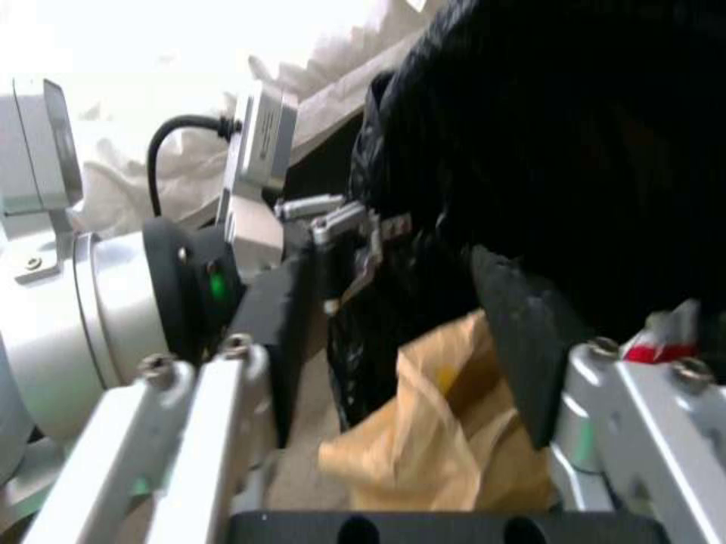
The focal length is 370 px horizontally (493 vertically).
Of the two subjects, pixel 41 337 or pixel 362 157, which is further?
pixel 362 157

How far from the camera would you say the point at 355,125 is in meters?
0.595

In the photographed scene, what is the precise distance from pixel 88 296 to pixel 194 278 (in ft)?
0.168

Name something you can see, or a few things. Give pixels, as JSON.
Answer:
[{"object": "red-and-white packet", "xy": [661, 341]}, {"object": "crumpled brown paper", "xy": [447, 437]}]

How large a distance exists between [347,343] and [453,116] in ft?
0.504

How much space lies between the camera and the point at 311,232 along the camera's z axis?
0.770 feet

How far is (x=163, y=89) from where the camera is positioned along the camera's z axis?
48.1 cm

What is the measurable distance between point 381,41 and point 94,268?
46.8 cm

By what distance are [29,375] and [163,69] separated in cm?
39.5

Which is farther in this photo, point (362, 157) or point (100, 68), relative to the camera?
point (100, 68)

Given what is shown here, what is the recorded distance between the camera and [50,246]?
188 mm

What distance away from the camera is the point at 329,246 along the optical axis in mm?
237

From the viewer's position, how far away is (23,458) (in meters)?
0.194

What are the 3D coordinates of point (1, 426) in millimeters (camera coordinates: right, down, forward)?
(-178, 57, 181)

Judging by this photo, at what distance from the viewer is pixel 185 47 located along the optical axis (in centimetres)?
48.7

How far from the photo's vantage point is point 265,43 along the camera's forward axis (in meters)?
0.516

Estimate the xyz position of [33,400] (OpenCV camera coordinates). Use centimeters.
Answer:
(-16.4, 4.8, 18.2)

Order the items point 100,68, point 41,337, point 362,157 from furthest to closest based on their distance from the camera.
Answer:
1. point 100,68
2. point 362,157
3. point 41,337
